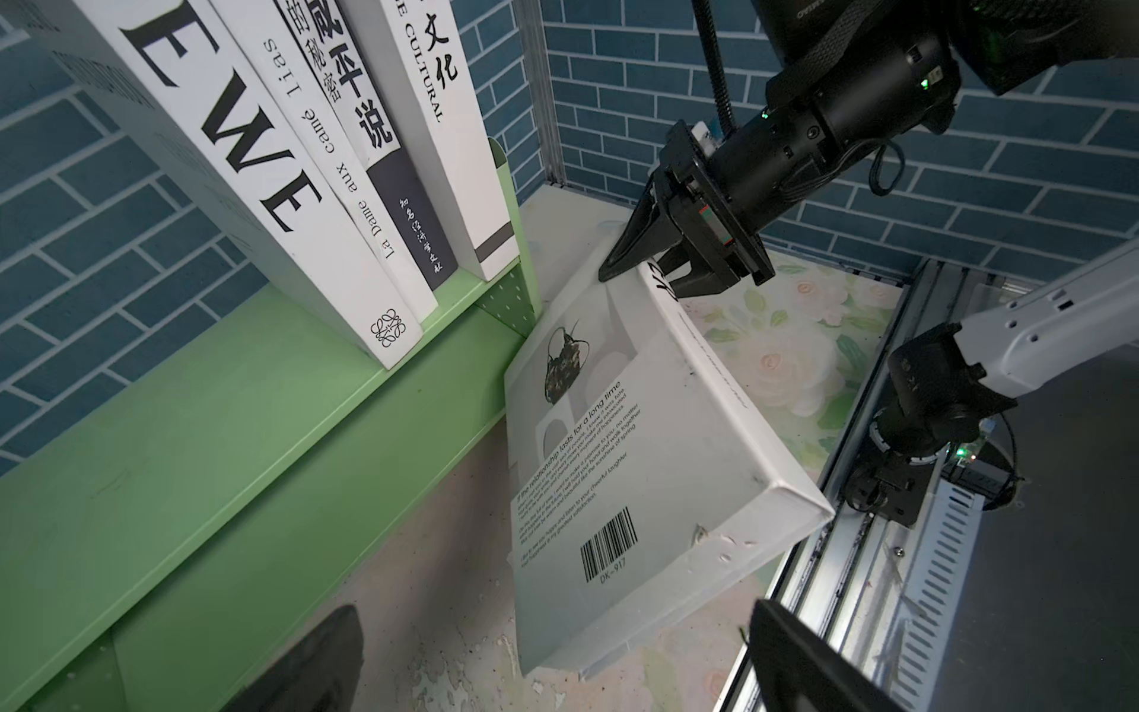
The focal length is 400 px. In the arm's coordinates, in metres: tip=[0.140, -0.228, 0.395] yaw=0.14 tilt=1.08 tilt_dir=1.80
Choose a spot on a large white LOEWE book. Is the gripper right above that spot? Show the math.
Large white LOEWE book: pixel (156, 57)
Spot straight below the gripper: (593, 657)
Error right in the picture ≈ -0.145 m
Error up in the picture ≈ 0.180 m
Picture right, in the arm's axes = (cos(yaw), sin(yaw)) = (cos(0.14), sin(0.14)) = (0.990, 0.140)
Picture up, in the arm's axes = (-sin(yaw), cos(yaw)) = (-0.140, 0.990)
Move = error right * picture right + error up * picture up = -0.145 * (0.990, 0.140) + 0.180 * (-0.140, 0.990) = (-0.169, 0.158) m
Target = tip + move = (0.140, -0.228) + (-0.169, 0.158) = (-0.029, -0.070) m
Length of the move = sqrt((-0.169)^2 + 0.158^2) = 0.231 m
Lined up (within 0.02 m)? 0.231 >= 0.02, so no
